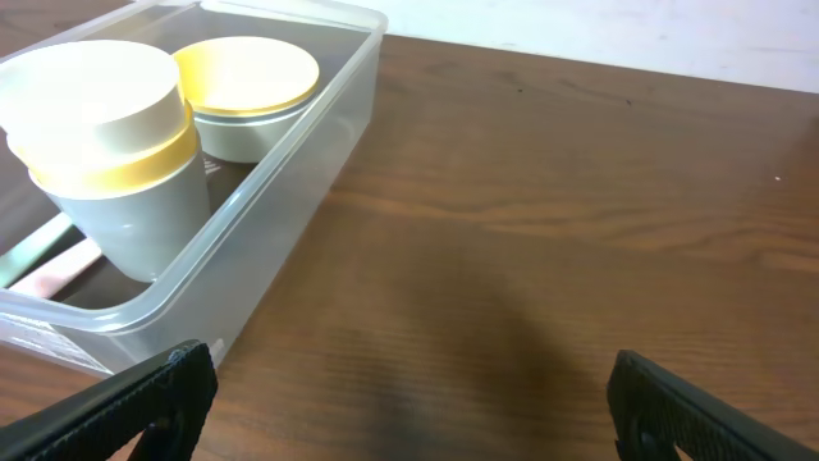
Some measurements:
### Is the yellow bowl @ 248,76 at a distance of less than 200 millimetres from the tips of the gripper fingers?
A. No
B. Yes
A

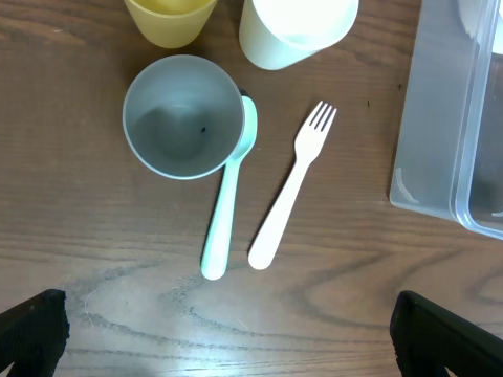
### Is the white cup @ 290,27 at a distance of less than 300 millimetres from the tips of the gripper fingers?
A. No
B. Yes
B

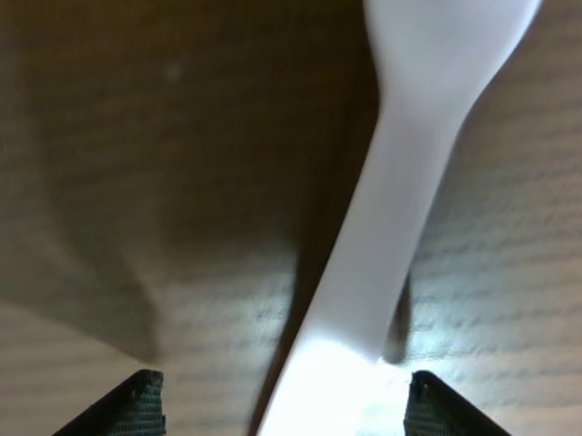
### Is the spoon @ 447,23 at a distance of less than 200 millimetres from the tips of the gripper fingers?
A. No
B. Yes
B

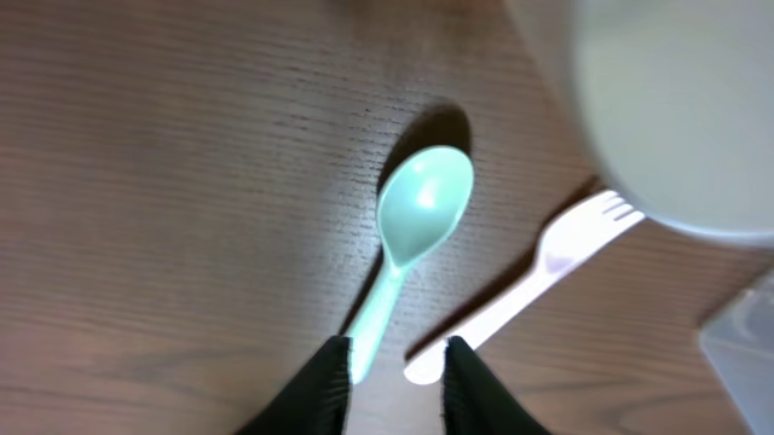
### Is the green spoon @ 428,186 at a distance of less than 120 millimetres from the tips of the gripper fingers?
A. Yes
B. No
A

